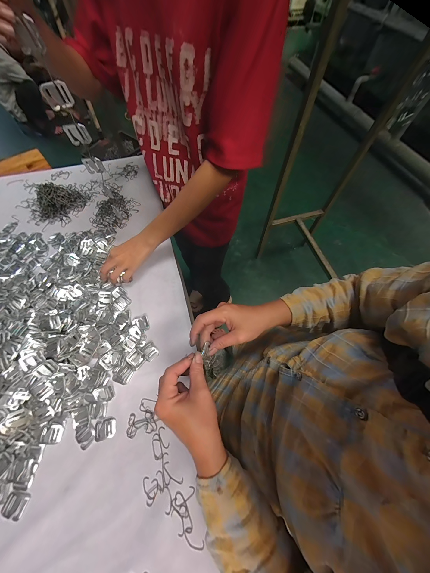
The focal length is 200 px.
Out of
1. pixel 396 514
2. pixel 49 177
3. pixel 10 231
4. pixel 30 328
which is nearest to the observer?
pixel 396 514

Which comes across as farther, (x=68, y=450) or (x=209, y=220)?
(x=209, y=220)

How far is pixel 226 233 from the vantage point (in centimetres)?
63.8

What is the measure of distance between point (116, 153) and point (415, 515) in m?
1.70

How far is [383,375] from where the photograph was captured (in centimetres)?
21.9

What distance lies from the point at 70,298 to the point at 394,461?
1.897ft

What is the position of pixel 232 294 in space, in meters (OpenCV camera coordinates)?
(0.120, 0.053, 1.420)

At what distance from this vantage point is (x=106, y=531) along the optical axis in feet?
1.02

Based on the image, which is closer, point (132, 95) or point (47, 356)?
point (47, 356)

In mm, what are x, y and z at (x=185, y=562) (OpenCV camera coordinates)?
(-43, 401, 297)

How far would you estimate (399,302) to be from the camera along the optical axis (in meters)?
0.26

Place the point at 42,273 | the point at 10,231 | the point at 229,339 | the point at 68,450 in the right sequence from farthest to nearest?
the point at 10,231
the point at 42,273
the point at 68,450
the point at 229,339

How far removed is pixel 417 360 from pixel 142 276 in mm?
502

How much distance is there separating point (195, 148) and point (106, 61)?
0.895ft

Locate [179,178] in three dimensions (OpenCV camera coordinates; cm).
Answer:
(-9.0, -27.6, 52.1)

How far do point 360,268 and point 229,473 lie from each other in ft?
5.36

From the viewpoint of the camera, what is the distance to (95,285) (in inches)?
19.19

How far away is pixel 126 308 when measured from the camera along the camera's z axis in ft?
1.54

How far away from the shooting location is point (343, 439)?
0.20 m

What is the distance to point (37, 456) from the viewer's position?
350 millimetres

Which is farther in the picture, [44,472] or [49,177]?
[49,177]

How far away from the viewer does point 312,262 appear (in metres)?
1.41

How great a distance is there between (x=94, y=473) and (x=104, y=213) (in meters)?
0.60
